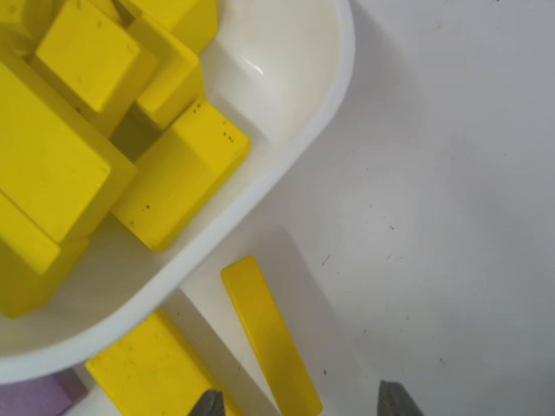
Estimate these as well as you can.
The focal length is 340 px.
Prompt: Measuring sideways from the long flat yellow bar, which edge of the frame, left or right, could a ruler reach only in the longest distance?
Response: Right.

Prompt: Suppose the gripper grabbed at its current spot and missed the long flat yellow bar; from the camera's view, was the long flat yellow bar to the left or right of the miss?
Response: Left.

